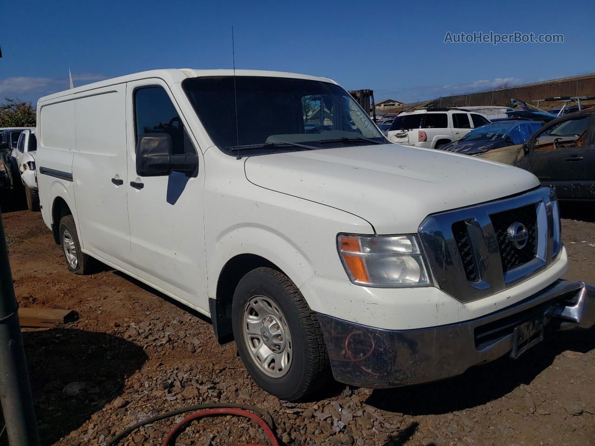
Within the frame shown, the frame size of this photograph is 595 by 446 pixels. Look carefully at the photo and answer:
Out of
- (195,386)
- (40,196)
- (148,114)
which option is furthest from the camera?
(40,196)

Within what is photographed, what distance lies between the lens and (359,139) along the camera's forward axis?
3916 mm

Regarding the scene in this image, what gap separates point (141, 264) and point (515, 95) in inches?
1564

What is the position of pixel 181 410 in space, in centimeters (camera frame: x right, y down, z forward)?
(-70, 113, 288)

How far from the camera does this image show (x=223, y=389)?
3.17m

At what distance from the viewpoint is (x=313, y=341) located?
2584mm

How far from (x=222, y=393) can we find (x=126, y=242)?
5.76ft

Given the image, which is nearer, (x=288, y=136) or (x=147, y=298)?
(x=288, y=136)

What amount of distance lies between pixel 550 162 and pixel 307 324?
664cm

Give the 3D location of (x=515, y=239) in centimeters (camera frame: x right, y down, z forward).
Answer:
(121, 9, 265)

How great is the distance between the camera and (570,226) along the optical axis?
7.22m

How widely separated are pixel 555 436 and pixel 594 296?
953 mm

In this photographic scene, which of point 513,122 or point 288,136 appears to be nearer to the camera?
point 288,136

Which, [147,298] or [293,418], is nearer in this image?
[293,418]

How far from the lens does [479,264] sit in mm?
2449

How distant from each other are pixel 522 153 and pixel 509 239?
6514mm

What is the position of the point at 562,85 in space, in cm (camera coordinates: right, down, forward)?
(1933, -1001, 3494)

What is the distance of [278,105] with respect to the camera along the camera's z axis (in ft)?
12.3

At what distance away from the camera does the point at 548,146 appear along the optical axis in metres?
8.34

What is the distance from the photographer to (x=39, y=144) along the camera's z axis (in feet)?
20.1

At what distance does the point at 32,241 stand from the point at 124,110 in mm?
5031

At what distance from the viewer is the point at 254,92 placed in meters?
3.69

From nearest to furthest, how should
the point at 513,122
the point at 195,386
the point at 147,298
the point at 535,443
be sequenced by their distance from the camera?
the point at 535,443 < the point at 195,386 < the point at 147,298 < the point at 513,122
